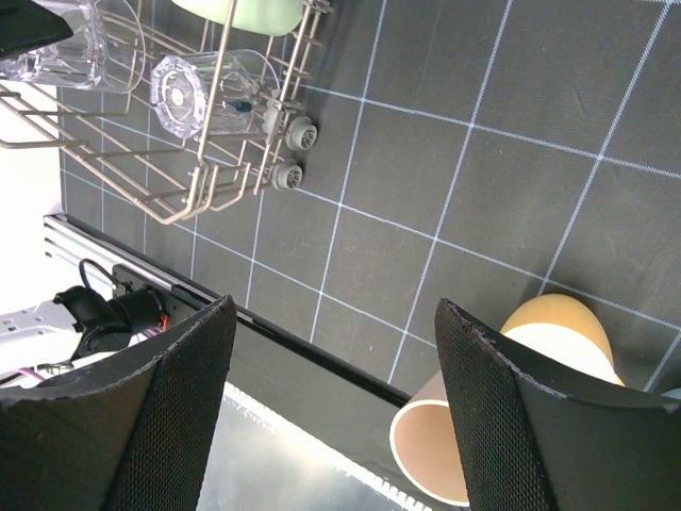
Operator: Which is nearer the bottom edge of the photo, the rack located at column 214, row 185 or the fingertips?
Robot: the fingertips
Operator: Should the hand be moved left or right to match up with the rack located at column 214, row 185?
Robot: left
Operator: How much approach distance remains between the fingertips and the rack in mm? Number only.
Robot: 186
